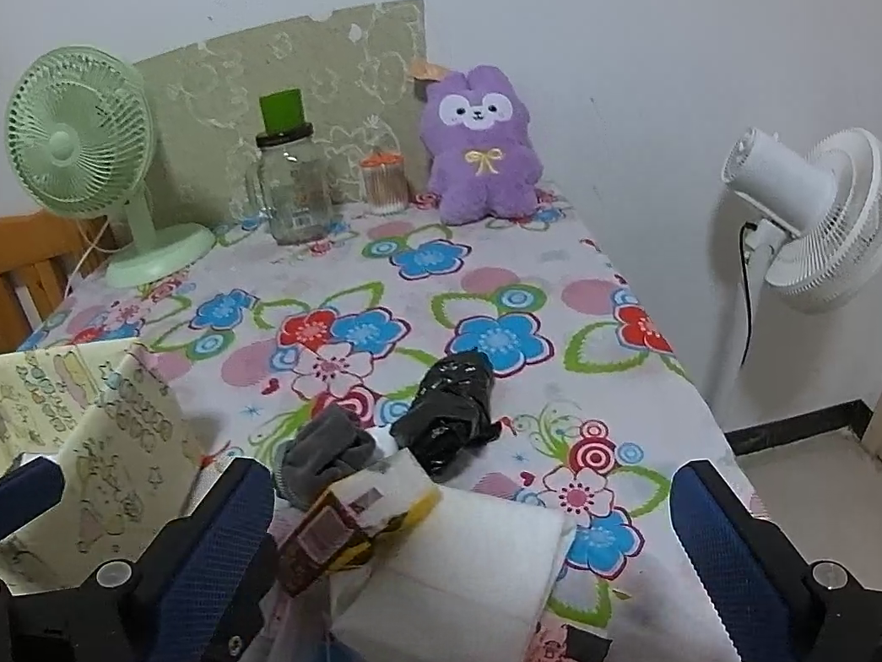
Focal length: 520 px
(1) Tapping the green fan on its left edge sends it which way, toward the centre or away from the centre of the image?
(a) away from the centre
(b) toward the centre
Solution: b
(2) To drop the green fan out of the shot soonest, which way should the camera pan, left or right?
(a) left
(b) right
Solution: b
